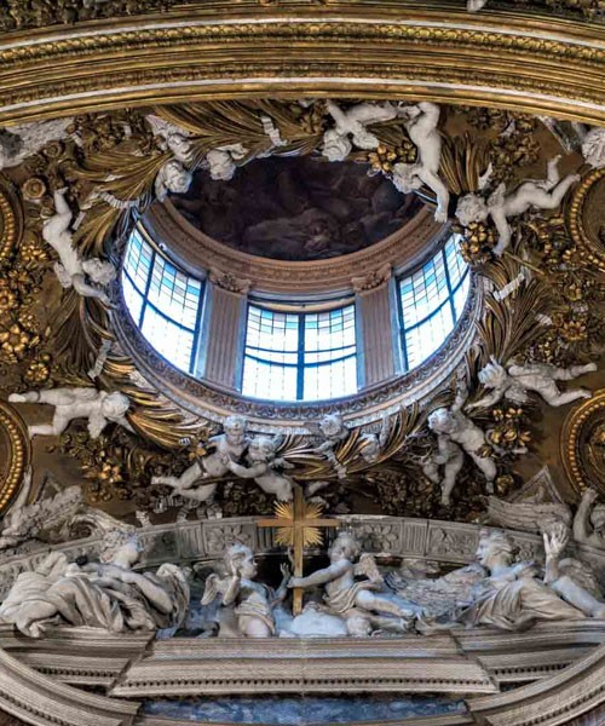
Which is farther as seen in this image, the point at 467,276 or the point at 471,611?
the point at 467,276

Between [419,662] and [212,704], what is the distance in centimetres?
198

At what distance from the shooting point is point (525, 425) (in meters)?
14.4

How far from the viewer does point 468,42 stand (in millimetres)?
11578

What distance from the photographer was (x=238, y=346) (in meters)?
17.4

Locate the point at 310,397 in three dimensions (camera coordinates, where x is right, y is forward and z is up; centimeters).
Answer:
(11, 1684, -47)

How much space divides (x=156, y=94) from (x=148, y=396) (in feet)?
13.4

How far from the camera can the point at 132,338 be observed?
15.1 m

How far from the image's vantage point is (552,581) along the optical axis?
1278 cm

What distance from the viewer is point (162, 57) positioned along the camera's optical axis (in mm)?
11828

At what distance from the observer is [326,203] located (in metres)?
19.5

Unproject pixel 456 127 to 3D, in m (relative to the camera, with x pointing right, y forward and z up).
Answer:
(1.58, 12.70, 2.41)

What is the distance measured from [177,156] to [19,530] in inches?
186

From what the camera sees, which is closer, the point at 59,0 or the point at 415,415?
the point at 59,0

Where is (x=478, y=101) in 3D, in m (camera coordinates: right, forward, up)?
(1.69, 11.88, 2.51)

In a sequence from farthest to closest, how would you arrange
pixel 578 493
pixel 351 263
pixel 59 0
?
pixel 351 263 > pixel 578 493 > pixel 59 0

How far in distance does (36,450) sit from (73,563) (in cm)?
197

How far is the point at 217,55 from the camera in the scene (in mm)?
11828

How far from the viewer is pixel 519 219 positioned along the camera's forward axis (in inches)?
521

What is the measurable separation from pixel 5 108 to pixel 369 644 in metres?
6.22

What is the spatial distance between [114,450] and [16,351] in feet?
5.42

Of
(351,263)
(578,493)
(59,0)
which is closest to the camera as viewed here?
(59,0)
